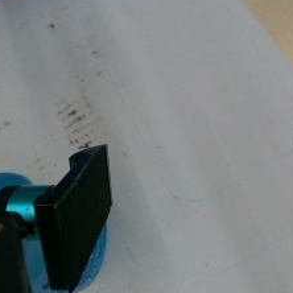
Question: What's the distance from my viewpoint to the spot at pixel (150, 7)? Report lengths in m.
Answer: 0.385 meters from the camera.

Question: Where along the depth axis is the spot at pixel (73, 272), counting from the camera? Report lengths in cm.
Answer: 7.6 centimeters, roughly.

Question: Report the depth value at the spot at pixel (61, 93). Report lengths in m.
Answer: The depth is 0.365 meters.

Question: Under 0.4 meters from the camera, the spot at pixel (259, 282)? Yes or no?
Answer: Yes

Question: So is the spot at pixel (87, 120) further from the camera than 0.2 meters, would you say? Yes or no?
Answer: Yes

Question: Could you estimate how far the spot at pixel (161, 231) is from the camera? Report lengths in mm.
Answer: Roughly 299 millimeters.

